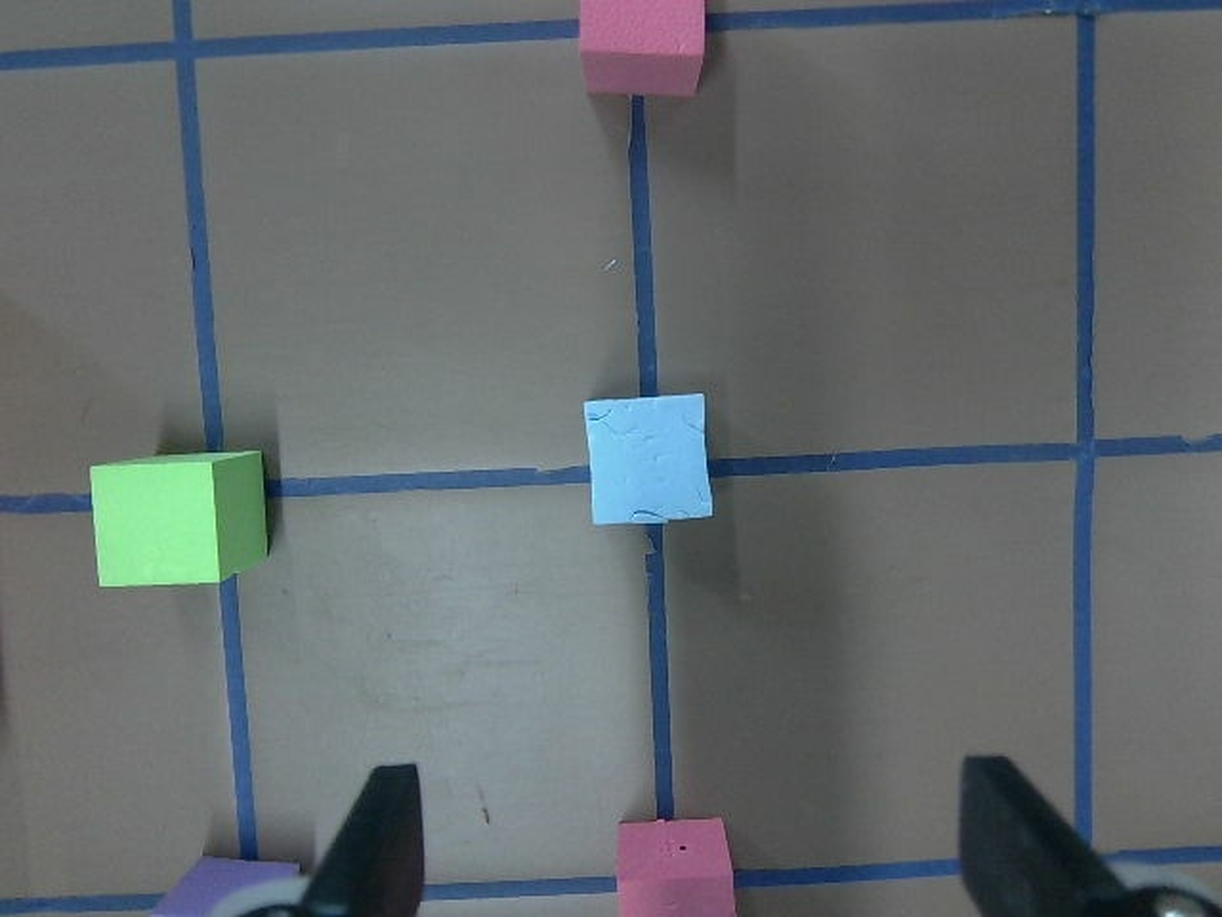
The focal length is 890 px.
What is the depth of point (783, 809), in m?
0.51
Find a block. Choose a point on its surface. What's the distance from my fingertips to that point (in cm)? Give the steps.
Where the fingertips would meet: pixel (684, 779), depth ≈ 16.0 cm
Block: pixel (176, 516), depth ≈ 43.1 cm
Ahead = object depth − fingertip depth = 43.1 − 16.0 = 27.1 cm
Right of the fingertips ≈ -22.7 cm
Down from the fingertips ≈ -3.1 cm
Distance = √(ahead² + right² + down²) = √(27.1² + (-22.7)² + (-3.1)²) = 35.5 cm
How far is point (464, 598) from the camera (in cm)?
49.7
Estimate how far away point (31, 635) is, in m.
0.50
